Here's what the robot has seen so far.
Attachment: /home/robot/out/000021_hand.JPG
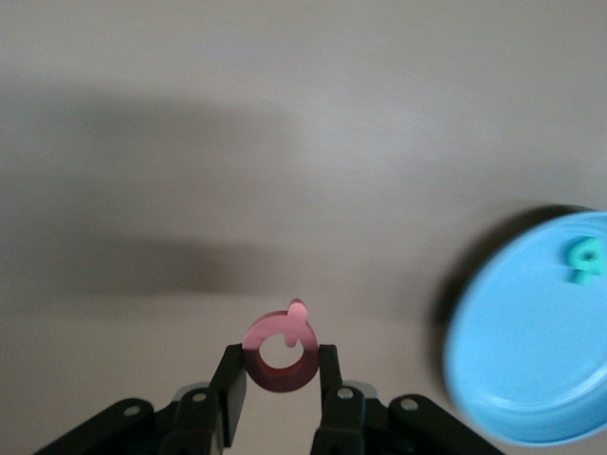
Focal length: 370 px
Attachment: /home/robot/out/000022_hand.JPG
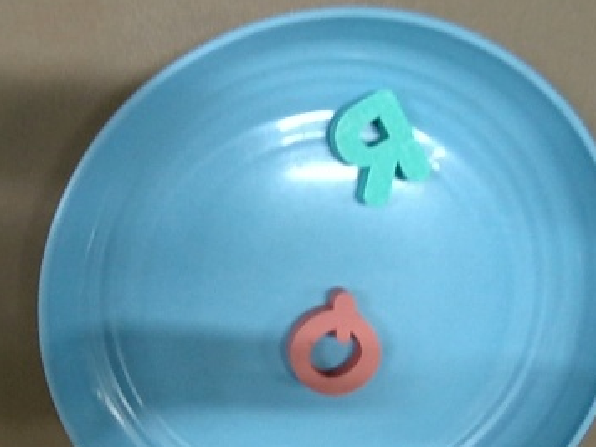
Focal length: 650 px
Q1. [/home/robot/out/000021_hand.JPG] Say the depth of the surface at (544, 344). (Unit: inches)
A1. roughly 11.7 inches

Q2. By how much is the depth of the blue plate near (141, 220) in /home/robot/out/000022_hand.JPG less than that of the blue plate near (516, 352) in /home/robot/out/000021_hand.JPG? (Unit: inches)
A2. 3.2 inches

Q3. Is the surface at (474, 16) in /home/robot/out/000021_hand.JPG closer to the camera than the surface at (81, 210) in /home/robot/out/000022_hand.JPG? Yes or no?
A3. no

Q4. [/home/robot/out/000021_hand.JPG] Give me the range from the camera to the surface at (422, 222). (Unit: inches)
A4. roughly 10.3 inches

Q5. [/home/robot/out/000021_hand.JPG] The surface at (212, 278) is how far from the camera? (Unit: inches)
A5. roughly 9.9 inches

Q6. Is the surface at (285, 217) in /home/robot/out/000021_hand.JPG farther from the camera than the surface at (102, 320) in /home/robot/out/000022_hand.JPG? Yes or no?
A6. yes

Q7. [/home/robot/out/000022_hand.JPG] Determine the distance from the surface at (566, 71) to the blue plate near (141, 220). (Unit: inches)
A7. roughly 6.2 inches

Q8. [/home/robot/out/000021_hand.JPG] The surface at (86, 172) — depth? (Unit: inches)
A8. roughly 8.8 inches

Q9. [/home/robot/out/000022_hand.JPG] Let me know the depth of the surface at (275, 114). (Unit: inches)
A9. roughly 8.5 inches

